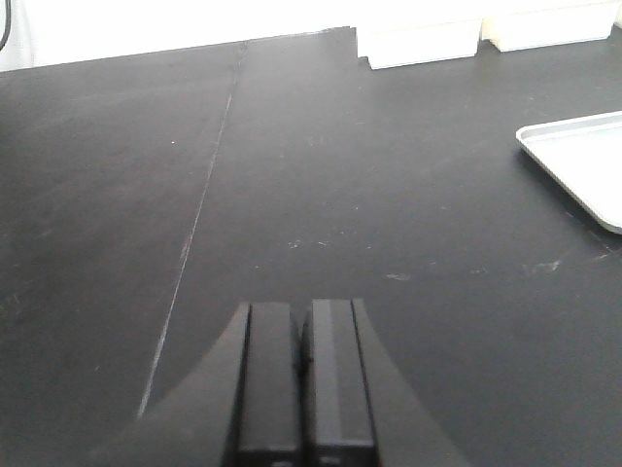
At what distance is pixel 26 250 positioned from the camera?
38.8cm

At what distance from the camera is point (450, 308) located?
0.28 metres

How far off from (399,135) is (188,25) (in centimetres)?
47.8

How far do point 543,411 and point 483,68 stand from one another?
437 mm

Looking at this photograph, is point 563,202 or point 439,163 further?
point 439,163

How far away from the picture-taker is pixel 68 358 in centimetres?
29.1

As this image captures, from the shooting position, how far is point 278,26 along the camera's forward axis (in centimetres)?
77.9

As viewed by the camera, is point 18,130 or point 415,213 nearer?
point 415,213

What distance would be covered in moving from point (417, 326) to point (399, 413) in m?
0.21

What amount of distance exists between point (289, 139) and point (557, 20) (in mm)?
356

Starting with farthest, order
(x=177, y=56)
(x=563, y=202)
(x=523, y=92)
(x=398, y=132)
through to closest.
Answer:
1. (x=177, y=56)
2. (x=523, y=92)
3. (x=398, y=132)
4. (x=563, y=202)

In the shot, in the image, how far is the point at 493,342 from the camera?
26.0 cm

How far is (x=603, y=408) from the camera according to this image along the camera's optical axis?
8.80 inches

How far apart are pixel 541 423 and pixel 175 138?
16.84 inches

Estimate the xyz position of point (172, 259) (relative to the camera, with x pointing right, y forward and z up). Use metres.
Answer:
(-0.096, 0.354, -0.035)

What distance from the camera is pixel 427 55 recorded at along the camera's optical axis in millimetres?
594

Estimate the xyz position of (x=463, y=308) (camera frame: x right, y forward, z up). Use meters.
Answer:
(0.094, 0.282, -0.057)

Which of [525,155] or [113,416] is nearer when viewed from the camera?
[113,416]

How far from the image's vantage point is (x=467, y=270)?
0.30 meters

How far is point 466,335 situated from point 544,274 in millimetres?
70

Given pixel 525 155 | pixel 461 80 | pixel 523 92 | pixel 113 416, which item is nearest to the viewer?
pixel 113 416

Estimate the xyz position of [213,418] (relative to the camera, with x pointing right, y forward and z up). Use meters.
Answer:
(-0.013, 0.071, -0.031)

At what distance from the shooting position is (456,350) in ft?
0.85
